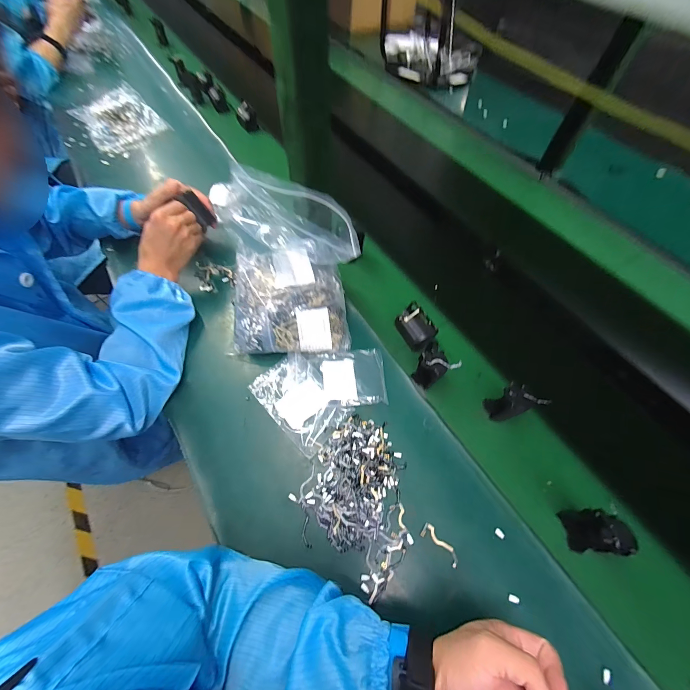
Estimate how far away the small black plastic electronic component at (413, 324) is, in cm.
52.7
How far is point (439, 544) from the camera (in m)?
0.38
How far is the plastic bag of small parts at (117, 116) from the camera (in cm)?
86.8
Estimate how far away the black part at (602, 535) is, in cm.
37.4
